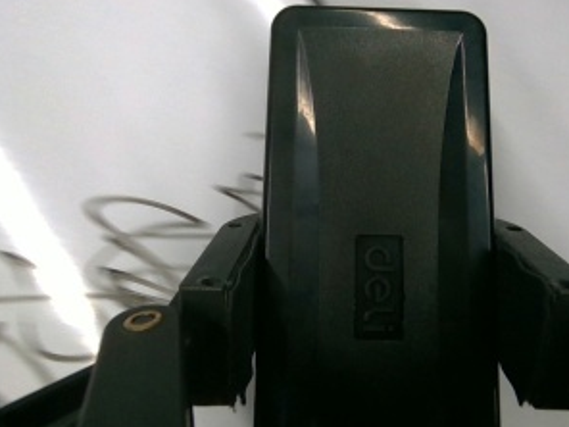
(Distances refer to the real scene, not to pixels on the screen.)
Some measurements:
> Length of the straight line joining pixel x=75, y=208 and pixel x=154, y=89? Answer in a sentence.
The direct distance between pixel x=75, y=208 and pixel x=154, y=89 works out to 3.8 cm.
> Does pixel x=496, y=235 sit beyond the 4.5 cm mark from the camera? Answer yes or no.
yes
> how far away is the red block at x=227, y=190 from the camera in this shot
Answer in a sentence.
I can't see the red block here.
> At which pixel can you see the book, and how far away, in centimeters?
No book in view, so I can't say.
